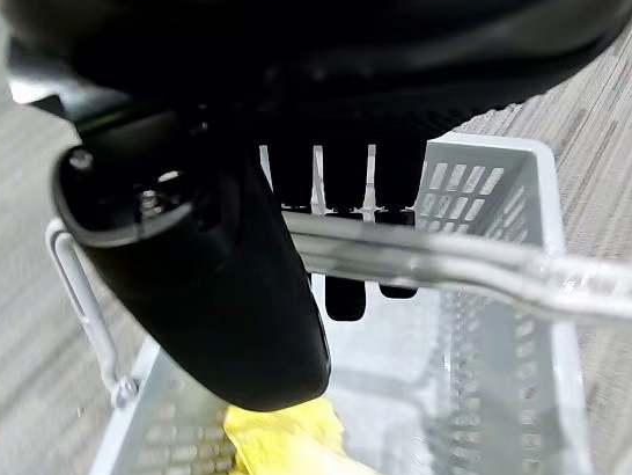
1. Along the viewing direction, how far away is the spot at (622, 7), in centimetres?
5.2
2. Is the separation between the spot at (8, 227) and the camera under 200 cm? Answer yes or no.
yes
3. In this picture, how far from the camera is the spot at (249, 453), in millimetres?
313
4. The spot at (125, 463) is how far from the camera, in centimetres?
20.3
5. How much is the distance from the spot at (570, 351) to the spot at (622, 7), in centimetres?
23.2
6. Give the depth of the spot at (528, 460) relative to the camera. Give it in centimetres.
19.9
